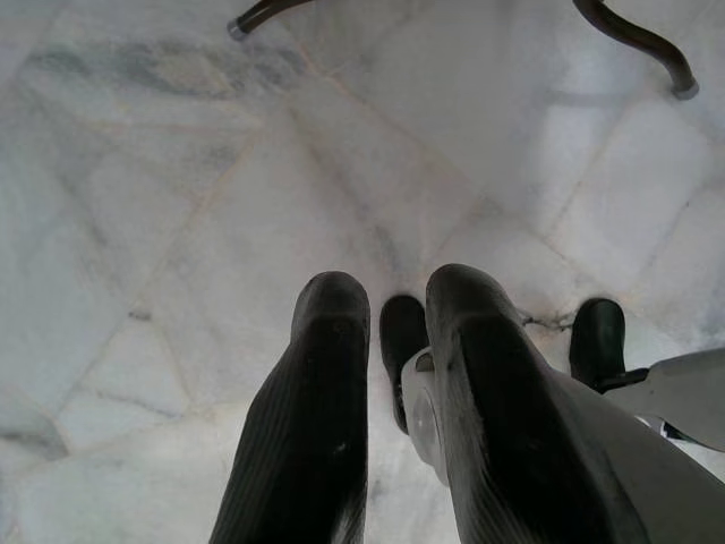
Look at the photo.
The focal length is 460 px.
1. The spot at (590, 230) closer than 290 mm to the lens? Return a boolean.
false
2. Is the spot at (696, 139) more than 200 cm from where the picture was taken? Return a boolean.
false
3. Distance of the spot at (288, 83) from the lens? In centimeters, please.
Around 64.5 cm.
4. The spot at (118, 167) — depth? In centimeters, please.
It's roughly 65.4 cm from the lens.
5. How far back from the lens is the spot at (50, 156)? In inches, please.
Around 25.9 in.
